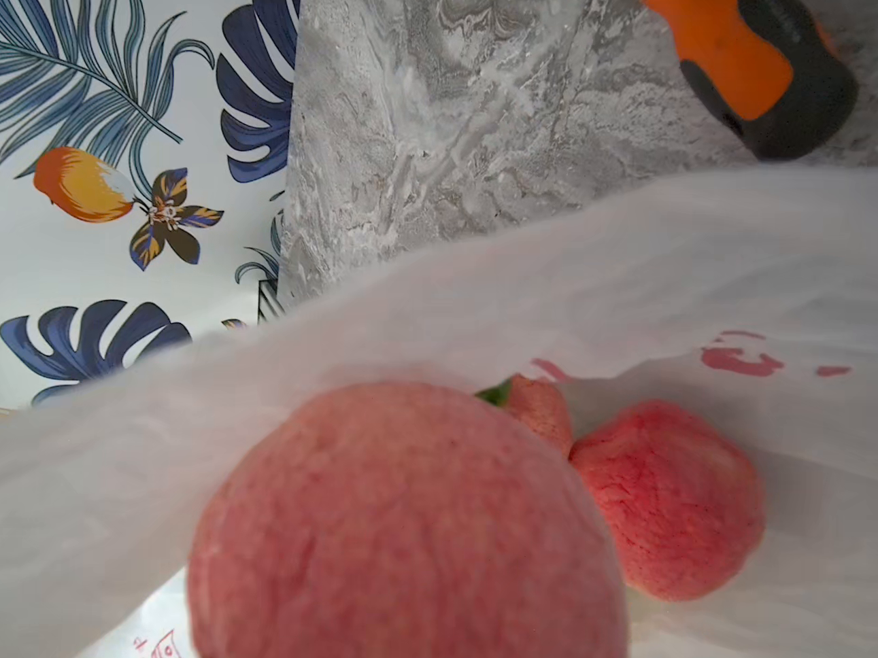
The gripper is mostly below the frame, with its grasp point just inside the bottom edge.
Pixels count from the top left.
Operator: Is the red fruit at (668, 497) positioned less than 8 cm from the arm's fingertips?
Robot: No.
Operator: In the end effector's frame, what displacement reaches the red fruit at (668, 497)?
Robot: Right: 9.0 cm, down: 2.3 cm, forward: 6.5 cm.
